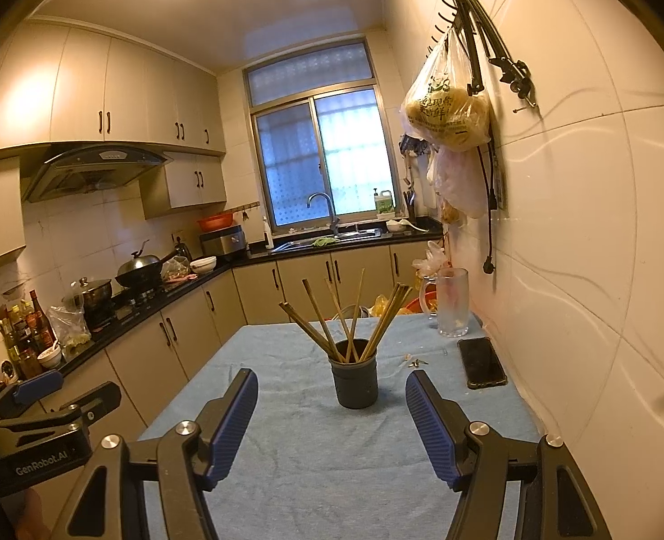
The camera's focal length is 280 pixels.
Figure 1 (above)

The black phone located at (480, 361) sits forty-six centimetres from the camera.
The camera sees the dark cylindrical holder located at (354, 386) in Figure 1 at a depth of forty-one centimetres.
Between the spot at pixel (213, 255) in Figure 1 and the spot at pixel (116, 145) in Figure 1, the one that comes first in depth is the spot at pixel (116, 145) in Figure 1.
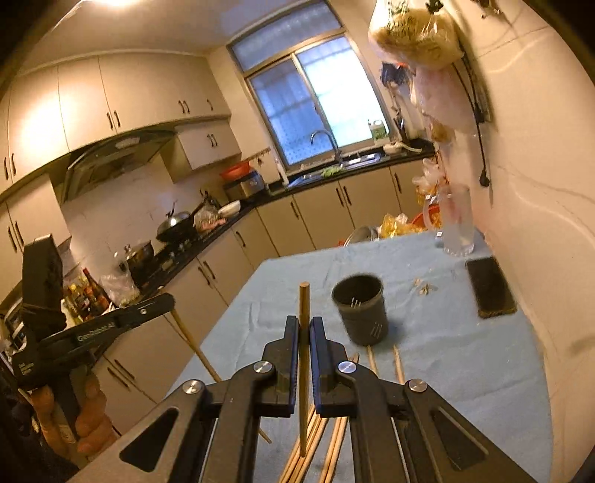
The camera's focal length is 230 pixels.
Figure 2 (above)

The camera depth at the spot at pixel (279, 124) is one hundred ninety-seven centimetres.
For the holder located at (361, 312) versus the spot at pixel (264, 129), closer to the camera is the holder located at (361, 312).
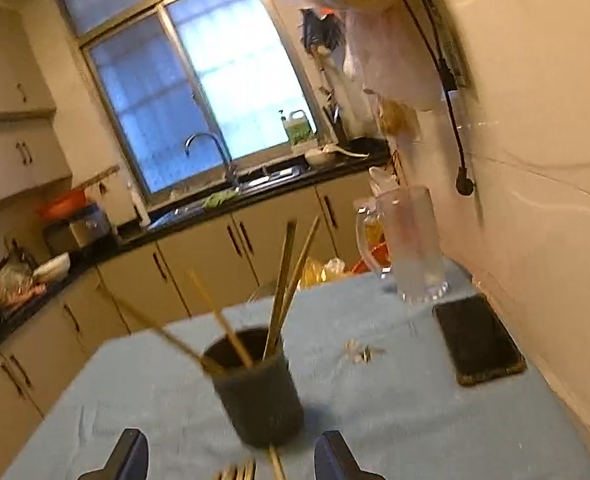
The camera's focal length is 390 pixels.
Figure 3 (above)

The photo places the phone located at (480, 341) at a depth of thirty-nine centimetres.
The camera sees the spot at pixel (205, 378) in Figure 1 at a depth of fifty-seven centimetres.
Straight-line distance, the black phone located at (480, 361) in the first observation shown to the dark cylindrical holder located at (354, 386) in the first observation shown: twenty-six centimetres.
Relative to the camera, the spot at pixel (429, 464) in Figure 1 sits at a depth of twenty-eight centimetres.
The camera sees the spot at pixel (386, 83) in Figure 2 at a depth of one hundred twenty-six centimetres.
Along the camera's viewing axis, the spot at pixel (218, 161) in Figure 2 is one hundred eighty-four centimetres out.
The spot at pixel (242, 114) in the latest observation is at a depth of two hundred thirteen centimetres.
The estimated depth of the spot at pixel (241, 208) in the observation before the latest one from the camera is one hundred seventy centimetres.
